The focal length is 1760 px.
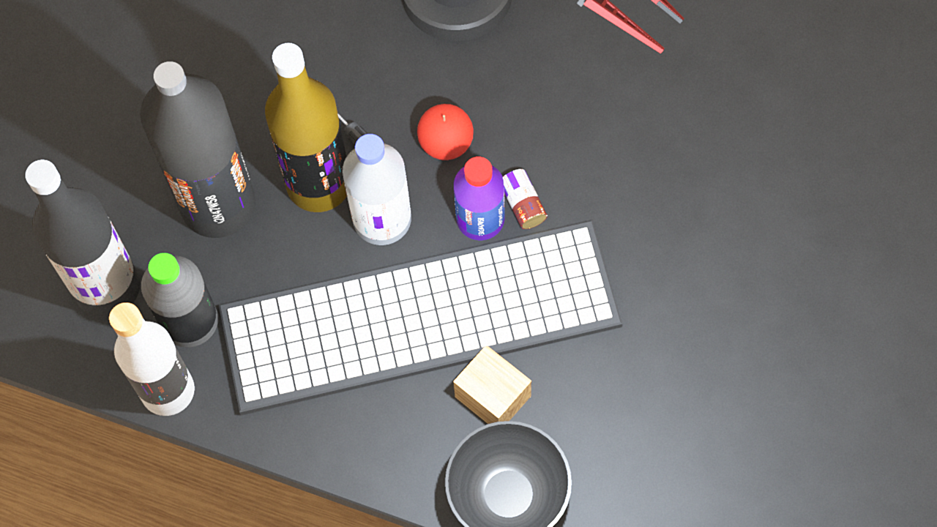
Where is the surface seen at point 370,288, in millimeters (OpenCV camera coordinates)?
(-111, 28, 1978)

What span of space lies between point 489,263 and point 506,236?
0.157ft

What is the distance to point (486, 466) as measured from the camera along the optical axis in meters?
1.91

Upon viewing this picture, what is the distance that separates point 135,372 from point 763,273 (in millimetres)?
707

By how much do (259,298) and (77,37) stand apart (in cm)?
42.0

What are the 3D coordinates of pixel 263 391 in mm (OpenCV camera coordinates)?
(-225, 141, 1934)

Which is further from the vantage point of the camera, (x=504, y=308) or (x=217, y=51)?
(x=217, y=51)

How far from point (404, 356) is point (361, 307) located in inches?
3.01

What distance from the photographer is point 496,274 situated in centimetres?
198.4

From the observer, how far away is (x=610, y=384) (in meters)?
1.95

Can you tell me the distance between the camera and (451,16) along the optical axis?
2087mm

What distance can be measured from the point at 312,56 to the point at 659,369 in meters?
0.56

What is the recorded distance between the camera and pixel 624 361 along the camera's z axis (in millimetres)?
1955

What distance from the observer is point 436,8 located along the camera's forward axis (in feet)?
6.86

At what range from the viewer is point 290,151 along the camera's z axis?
6.196 feet

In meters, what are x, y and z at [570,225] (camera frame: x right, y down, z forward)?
(0.116, -0.043, 2.004)

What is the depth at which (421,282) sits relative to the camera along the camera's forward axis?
1.98 metres

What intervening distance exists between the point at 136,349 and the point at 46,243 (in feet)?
0.49

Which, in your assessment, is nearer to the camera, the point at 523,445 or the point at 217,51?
the point at 523,445

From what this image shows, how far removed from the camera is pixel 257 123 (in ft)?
6.82
